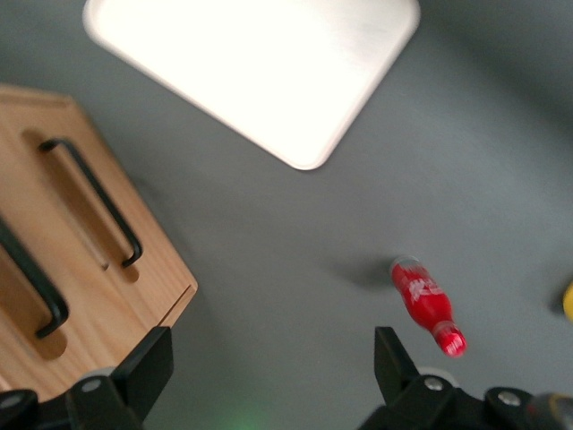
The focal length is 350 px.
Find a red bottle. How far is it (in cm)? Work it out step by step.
Location: (428, 305)
Edge pixels: (413, 317), (446, 295)
Size in the image = √((446 - 413)² + (317 - 295)²) = 40 px
Physical size ≈ 5.2 cm
Depth = focal length · physical size / size in the image = 350 · 5.2 / 40 = 45.5 cm
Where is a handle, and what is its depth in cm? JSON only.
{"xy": [50, 143], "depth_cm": 39.1}
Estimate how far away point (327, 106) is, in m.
0.487
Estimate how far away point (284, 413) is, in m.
0.631
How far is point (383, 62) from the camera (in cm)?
46.8
